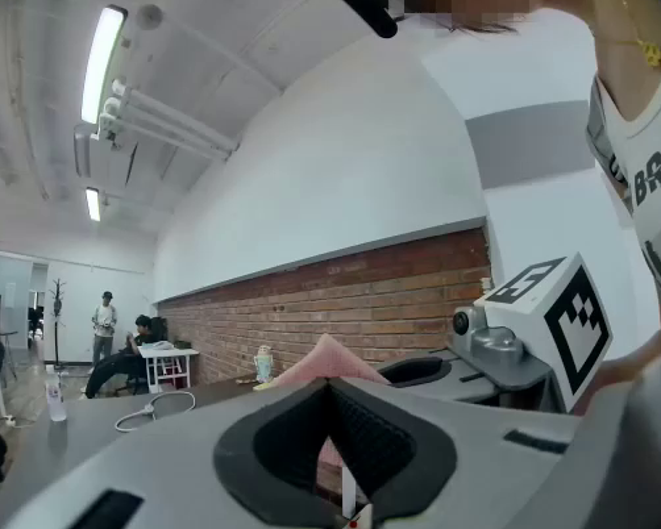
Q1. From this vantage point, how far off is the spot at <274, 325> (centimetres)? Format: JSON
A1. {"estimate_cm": 123}

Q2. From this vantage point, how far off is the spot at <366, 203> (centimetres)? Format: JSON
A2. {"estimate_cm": 84}

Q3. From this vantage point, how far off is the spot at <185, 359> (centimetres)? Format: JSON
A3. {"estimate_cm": 184}

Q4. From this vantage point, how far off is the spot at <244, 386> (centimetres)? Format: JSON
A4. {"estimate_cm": 96}

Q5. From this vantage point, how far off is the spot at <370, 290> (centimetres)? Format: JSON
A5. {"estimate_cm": 89}

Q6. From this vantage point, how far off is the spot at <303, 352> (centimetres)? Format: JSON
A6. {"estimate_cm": 105}

